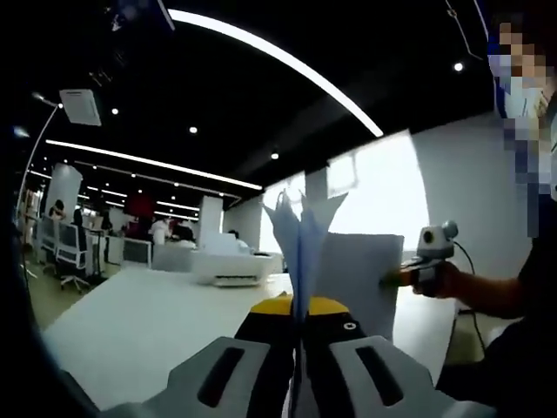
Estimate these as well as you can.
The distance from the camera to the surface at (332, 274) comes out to 0.2 meters.
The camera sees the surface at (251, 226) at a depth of 5.5 meters.
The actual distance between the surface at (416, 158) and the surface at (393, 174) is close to 0.5 meters.
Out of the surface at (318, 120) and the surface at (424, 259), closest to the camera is the surface at (424, 259).
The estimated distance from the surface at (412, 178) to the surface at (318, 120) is 1.7 meters.
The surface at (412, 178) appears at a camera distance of 2.3 meters.
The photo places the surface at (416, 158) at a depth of 2.2 meters.
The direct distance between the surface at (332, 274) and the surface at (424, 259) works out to 0.2 meters.
